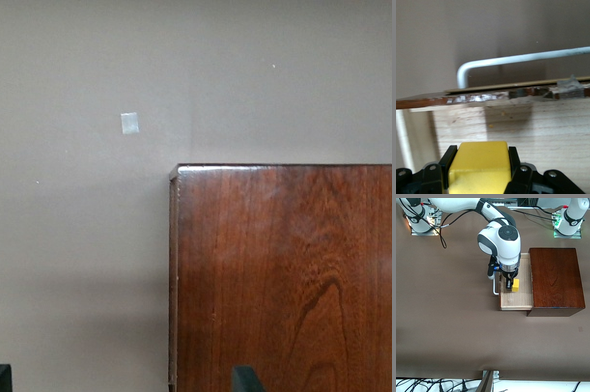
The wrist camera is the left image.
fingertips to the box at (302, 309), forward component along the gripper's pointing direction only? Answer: Around 212 millimetres to go.
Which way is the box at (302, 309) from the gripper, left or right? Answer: My answer: right.
